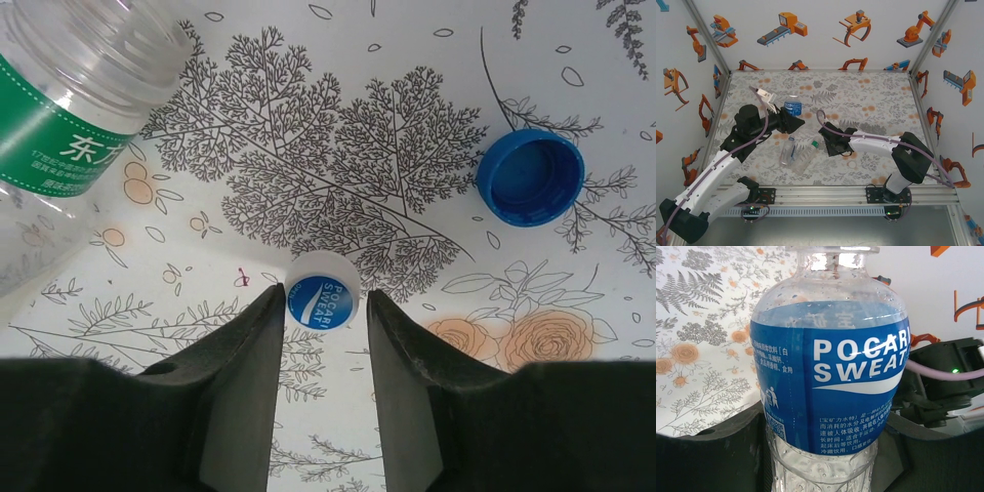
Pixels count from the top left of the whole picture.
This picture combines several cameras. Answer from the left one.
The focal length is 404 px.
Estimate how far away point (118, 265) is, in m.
0.166
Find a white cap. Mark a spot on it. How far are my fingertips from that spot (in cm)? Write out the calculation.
Where the fingertips would meet: pixel (325, 296), depth ~ 14.9 cm
White cap: pixel (322, 301), depth ~ 14.1 cm
Forward = object depth - fingertip depth = 14.1 - 14.9 = -0.8 cm
Right of the fingertips ~ -0.1 cm
Down from the fingertips ~ 0.1 cm
Distance = sqrt(forward**2 + right**2 + down**2) = sqrt((-0.8)**2 + (-0.1)**2 + 0.1**2) = 0.8 cm
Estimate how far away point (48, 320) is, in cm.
18.1
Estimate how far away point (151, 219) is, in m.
0.156
